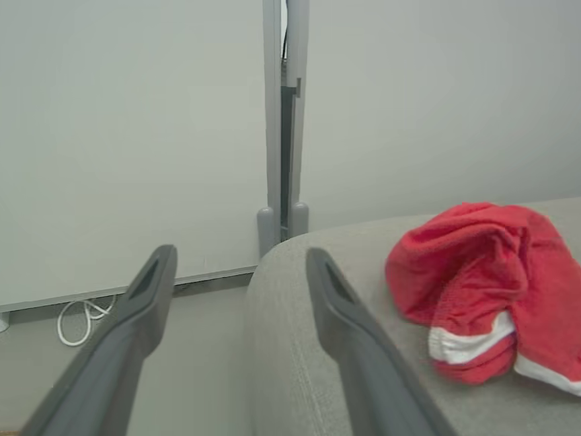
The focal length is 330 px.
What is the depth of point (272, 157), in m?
0.672
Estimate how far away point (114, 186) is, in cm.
64.7
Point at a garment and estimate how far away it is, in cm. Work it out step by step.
Position in the image: (487, 278)
Edges: (490, 377), (517, 207)
Size in the image = sqrt((517 - 490)^2 + (377 - 207)^2) = 172 px
Real size: about 11.7 cm
Distance from the camera = focal length * real size / size in the image = 330 * 11.7 / 172 = 22.4 cm
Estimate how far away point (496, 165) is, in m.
0.759
